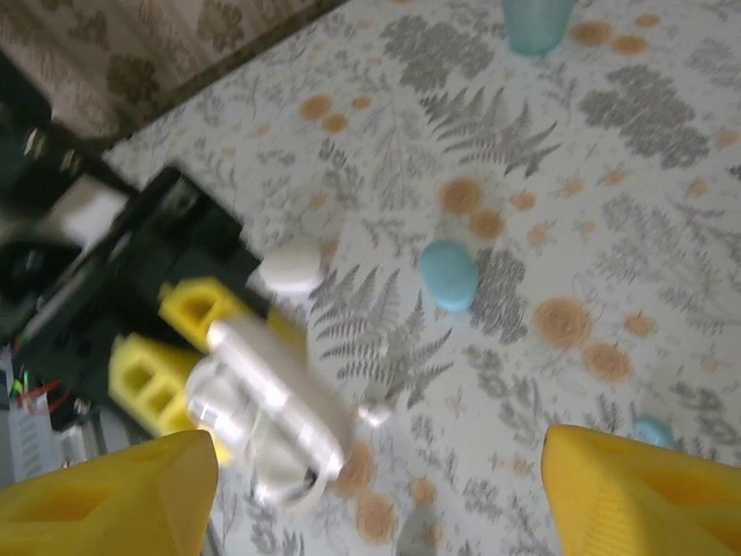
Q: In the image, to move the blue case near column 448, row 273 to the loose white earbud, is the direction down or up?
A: Down
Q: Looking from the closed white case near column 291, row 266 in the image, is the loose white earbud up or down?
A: Down
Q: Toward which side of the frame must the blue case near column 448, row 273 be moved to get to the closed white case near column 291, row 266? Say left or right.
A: Left
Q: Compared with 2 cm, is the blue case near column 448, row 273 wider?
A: Yes
